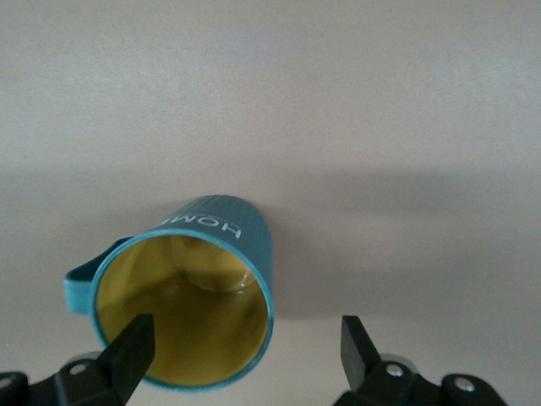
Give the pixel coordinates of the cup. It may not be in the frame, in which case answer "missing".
190,292
